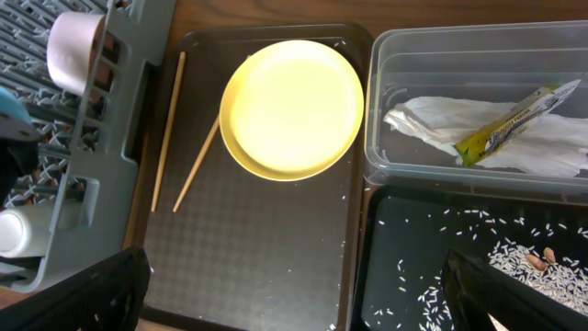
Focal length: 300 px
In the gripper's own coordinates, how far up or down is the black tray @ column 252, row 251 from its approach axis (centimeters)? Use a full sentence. The gripper's vertical error to the black tray @ column 252, row 251, expressed in its own frame, is 18.1 centimeters down.
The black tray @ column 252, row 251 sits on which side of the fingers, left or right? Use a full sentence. To bring the tool in line with the black tray @ column 252, row 251, nudge it left.
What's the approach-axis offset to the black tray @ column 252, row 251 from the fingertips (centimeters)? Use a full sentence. In the pointing direction, the distance still to close between the jaws and the black tray @ column 252, row 251 is 22.0 centimeters.
